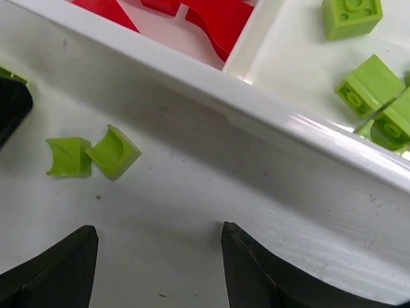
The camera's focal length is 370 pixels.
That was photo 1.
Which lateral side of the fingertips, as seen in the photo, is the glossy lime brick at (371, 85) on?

right

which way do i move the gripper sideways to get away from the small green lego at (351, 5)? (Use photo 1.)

left

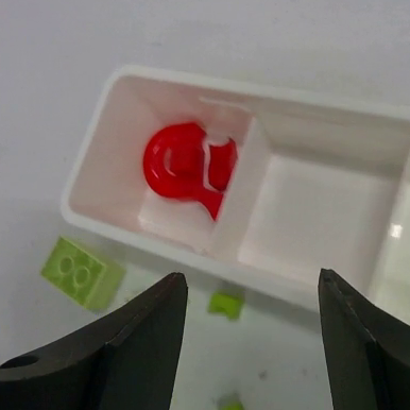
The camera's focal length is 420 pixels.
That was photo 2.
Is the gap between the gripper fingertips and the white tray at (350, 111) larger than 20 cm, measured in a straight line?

no

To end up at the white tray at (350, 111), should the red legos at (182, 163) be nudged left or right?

right

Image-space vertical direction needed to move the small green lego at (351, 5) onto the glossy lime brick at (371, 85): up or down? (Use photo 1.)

down

